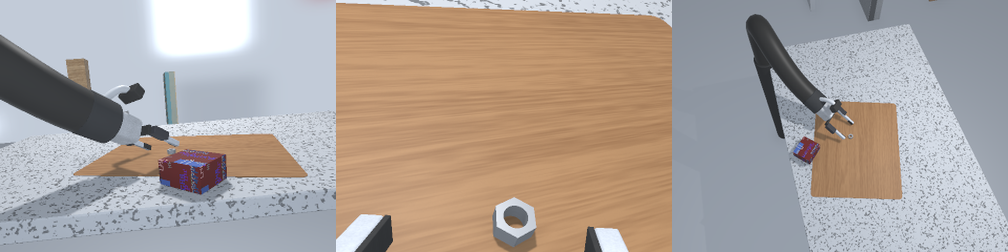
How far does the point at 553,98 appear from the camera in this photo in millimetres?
204

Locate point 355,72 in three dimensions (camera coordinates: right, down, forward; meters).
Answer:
(-0.079, -0.029, 0.185)

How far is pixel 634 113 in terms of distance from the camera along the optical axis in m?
0.210

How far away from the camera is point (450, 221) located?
0.435 feet

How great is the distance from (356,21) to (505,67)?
9.8 centimetres

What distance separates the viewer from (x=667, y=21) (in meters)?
0.333

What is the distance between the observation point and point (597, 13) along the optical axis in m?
0.309

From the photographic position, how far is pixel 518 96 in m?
0.198

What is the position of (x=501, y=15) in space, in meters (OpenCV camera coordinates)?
(-0.001, -0.086, 0.265)

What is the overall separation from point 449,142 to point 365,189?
43 millimetres

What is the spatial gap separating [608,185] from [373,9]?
190 mm

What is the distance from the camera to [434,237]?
127mm

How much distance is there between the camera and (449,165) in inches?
6.00

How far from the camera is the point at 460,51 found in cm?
21.9

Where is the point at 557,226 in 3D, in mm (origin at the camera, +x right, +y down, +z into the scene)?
(23, 44, 140)
